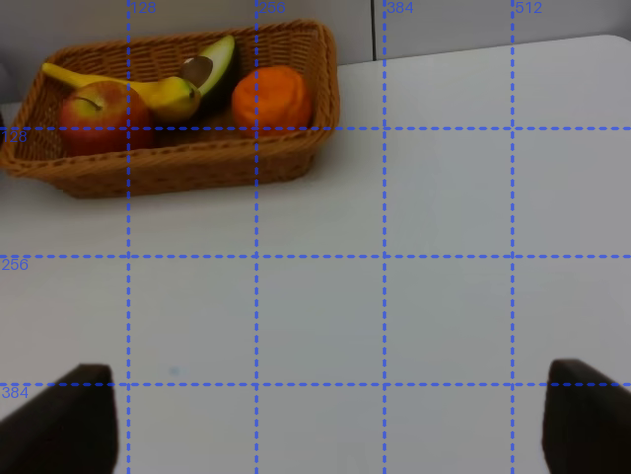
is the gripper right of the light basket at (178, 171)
yep
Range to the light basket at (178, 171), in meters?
0.509
